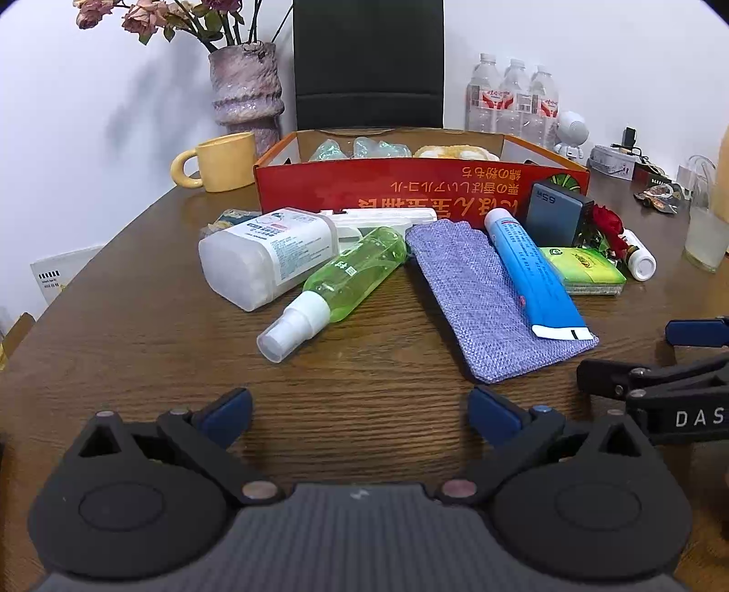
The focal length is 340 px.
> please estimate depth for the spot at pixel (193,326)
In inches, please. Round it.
8 inches
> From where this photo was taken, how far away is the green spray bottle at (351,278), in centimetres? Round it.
20 centimetres
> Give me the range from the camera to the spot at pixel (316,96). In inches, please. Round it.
19 inches
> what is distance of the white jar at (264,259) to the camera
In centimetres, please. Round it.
20 centimetres
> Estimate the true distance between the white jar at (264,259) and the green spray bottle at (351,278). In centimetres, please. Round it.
5 centimetres
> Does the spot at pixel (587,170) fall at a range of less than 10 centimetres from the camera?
No
